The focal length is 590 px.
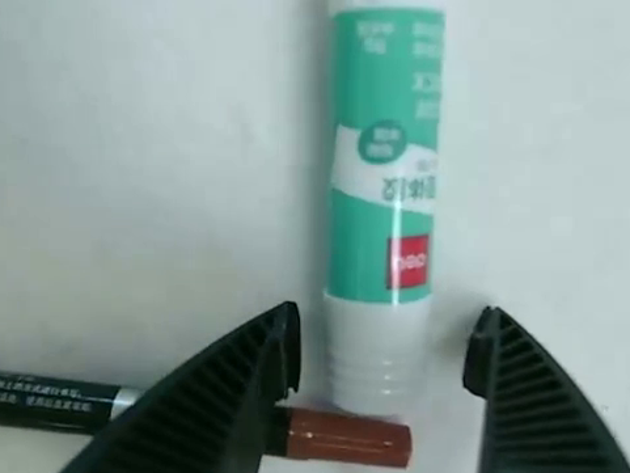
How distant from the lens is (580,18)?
0.451 ft

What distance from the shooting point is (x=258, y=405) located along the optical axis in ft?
0.37

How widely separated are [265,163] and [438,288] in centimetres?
5.4

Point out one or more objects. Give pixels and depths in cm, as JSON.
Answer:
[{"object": "small red badge", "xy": [409, 264], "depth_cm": 12.7}, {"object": "glue stick", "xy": [383, 185], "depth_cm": 12.3}, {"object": "green label", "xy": [354, 229], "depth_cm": 12.7}, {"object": "pen", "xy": [21, 398], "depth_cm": 14.1}]

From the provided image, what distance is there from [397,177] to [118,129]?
0.07 m

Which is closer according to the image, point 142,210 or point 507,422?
point 507,422

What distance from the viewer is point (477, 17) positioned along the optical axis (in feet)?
0.45

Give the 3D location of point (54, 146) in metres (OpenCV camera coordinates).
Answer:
(-0.060, -0.021, 0.140)

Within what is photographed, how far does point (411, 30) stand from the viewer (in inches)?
4.64

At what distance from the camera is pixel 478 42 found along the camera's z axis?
13.9 centimetres

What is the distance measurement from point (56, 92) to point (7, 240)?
0.04m

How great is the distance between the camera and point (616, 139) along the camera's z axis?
14.2 cm

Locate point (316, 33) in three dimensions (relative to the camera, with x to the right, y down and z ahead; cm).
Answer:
(0.0, -4.7, 13.8)

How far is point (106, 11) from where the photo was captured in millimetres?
135

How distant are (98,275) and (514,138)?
0.11 meters

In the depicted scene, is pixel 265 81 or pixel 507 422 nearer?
pixel 507 422

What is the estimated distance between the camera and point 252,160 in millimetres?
143
